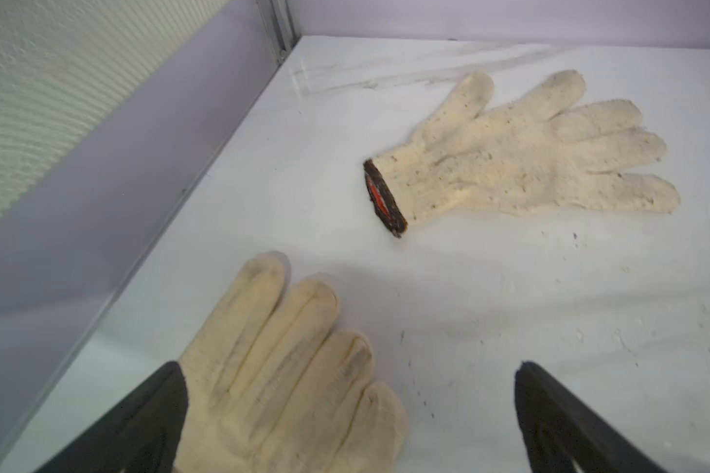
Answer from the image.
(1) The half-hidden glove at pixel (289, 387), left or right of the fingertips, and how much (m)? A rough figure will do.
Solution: 0.04 m to the left
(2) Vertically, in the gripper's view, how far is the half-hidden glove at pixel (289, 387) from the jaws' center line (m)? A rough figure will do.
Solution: 0.08 m down
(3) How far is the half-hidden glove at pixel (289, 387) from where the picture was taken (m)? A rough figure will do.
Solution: 0.18 m
